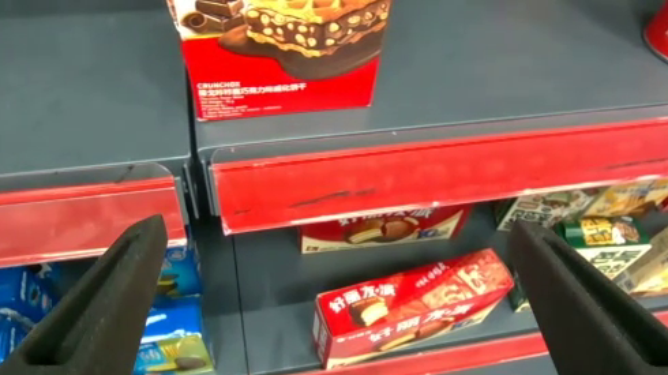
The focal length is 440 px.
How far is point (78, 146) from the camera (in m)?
0.225
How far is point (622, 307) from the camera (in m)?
0.087
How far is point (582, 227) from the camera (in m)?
0.497
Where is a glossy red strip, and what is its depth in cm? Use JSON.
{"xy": [360, 182], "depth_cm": 23.1}
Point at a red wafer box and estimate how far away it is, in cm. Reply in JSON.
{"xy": [400, 308], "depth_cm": 48.0}
